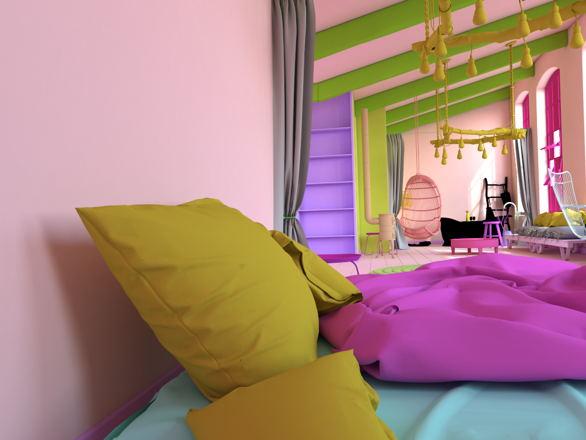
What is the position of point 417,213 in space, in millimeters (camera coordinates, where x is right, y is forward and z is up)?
(3415, 14155, 182)

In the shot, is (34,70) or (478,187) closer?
(34,70)

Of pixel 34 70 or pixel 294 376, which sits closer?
pixel 294 376

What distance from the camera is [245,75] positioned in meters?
3.60

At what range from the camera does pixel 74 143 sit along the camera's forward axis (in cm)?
151

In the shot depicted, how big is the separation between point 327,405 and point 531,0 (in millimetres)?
8036

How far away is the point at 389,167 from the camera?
1241 centimetres

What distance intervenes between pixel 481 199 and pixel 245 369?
1362cm

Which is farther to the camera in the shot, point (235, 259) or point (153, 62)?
point (153, 62)

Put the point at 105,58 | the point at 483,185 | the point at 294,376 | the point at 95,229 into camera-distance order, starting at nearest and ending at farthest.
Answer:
the point at 294,376, the point at 95,229, the point at 105,58, the point at 483,185

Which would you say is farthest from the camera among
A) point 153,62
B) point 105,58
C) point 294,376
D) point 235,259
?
point 153,62

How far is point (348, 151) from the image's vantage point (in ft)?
30.4

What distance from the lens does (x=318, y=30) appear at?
20.4 feet

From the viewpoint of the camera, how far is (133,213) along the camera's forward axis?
4.43ft

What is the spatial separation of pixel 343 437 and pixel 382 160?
10418mm

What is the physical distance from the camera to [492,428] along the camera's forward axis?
47.3 inches

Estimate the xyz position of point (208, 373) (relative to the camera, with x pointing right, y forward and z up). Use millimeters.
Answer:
(-224, 1363, -407)

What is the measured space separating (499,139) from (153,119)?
29.1ft

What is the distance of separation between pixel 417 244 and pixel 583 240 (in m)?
6.15

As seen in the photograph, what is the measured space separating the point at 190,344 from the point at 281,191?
3175 millimetres

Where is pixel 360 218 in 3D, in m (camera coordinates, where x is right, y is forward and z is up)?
(1.46, 11.16, 0.03)

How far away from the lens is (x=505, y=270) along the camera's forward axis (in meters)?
2.70

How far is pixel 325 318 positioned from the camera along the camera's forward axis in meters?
2.17
